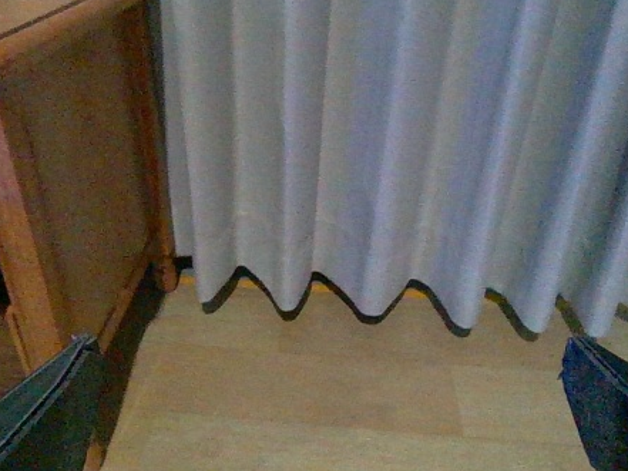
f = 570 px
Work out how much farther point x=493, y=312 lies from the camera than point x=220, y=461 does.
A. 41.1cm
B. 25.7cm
B. 25.7cm
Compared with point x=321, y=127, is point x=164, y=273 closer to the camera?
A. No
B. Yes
A. No
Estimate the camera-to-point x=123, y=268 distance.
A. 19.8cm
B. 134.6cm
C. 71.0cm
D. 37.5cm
C. 71.0cm
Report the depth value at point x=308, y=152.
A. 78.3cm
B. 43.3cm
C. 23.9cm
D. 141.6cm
A. 78.3cm
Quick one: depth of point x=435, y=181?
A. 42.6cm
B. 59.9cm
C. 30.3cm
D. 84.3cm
D. 84.3cm
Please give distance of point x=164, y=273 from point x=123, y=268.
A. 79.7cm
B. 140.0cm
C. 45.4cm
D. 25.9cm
D. 25.9cm
